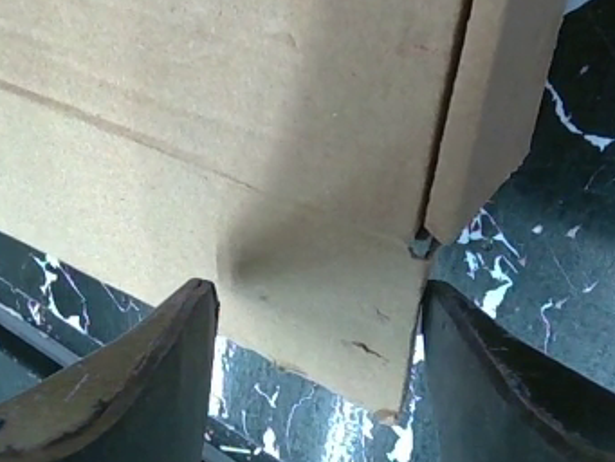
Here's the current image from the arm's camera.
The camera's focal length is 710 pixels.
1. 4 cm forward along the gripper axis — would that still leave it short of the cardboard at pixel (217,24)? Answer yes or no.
No
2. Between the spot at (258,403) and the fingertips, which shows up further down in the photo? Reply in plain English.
In the photo, the spot at (258,403) appears further down.
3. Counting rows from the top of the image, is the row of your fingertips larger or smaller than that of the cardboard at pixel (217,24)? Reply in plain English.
The row number is larger for the fingertips.
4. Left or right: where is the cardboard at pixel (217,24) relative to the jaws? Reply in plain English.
In this image, the cardboard at pixel (217,24) sits on the gripper's left.
